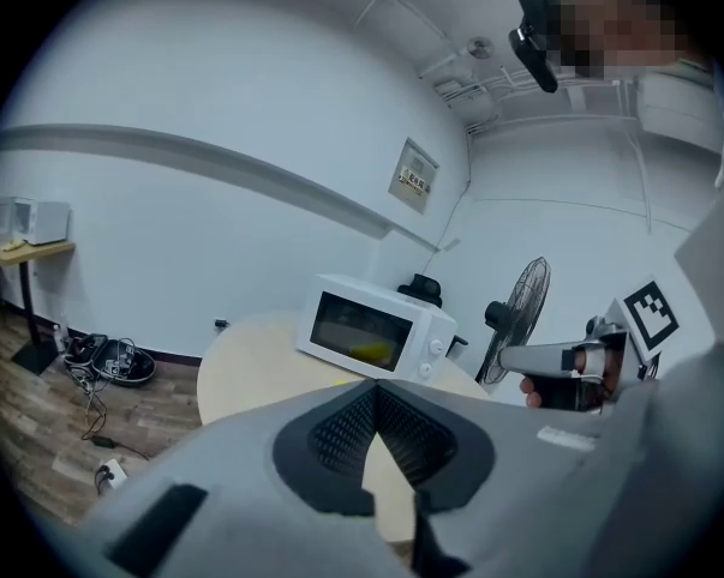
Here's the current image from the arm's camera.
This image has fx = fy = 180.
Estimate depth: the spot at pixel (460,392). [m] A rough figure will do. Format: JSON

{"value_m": 0.6}

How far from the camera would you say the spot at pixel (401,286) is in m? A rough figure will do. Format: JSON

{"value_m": 1.7}

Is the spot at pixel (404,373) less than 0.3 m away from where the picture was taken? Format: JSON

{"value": false}

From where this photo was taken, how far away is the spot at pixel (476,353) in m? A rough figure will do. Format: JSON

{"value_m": 1.4}

